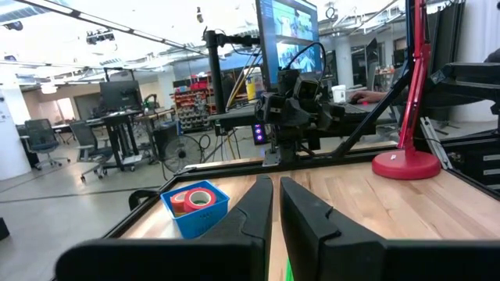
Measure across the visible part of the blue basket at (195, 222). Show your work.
Real size ≈ 10.6 cm
Opposite edges: (173, 219), (221, 191)
Size in the image = sqrt((221 - 173)^2 + (219 - 191)^2) = 56 px
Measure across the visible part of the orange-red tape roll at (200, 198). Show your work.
Real size ≈ 5.9 cm
Opposite edges: (184, 203), (213, 193)
Size in the image = sqrt((213 - 184)^2 + (203 - 193)^2) = 31 px
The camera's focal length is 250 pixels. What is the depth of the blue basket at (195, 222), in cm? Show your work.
Distance = focal length * real size / size in the image = 250 * 10.6 / 56 = 47.3 cm
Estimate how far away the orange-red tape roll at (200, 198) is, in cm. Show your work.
Distance = focal length * real size / size in the image = 250 * 5.9 / 31 = 47.6 cm
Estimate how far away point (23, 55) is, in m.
4.367
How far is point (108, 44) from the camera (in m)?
4.611
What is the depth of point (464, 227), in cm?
36.2
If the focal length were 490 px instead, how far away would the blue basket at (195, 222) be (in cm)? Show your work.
Distance = focal length * real size / size in the image = 490 * 10.6 / 56 = 92.8 cm
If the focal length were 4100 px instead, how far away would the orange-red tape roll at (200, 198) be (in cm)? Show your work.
Distance = focal length * real size / size in the image = 4100 * 5.9 / 31 = 780.3 cm
